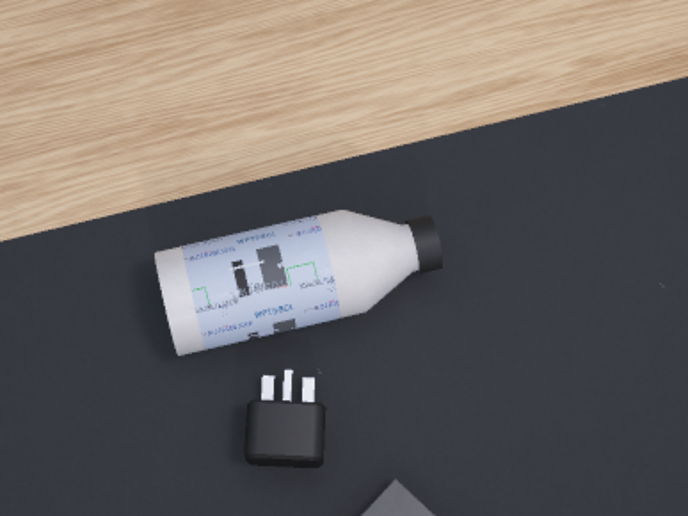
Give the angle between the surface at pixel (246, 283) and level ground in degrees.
12 deg
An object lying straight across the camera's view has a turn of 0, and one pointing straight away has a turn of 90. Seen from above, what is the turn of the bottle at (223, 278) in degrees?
14 deg
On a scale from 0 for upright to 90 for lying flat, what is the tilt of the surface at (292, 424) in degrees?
90 deg
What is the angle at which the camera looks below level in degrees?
75 deg
